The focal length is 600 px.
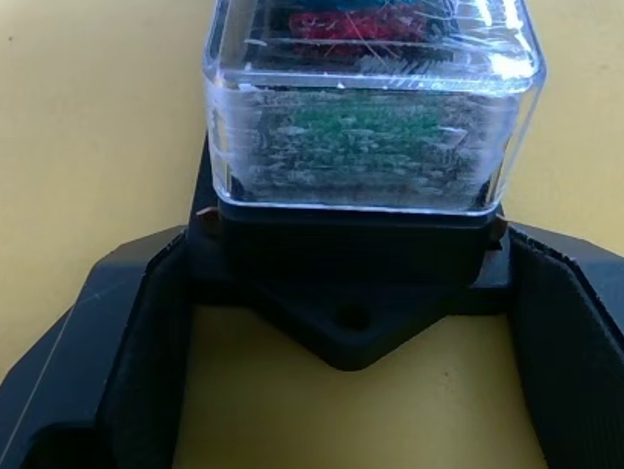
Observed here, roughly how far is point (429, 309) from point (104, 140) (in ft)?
0.25

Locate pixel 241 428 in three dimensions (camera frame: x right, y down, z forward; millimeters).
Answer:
(-11, 29, 90)

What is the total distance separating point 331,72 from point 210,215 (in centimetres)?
3.2

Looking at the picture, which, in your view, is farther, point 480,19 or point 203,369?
point 203,369

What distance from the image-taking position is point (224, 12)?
0.235 feet

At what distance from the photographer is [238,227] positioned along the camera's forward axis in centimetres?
8.1

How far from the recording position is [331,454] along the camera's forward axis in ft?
0.29

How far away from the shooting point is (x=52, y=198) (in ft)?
0.37

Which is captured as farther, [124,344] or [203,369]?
[203,369]

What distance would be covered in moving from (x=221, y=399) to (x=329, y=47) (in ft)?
0.18

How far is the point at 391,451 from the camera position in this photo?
89 mm

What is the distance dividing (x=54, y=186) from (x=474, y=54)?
0.08 m

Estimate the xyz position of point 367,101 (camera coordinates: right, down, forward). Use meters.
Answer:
(0.007, -0.017, 0.074)

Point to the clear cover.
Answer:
(372, 12)

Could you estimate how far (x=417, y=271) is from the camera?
0.280ft

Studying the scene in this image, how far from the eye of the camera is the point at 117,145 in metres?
0.12

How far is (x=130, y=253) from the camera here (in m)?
0.08
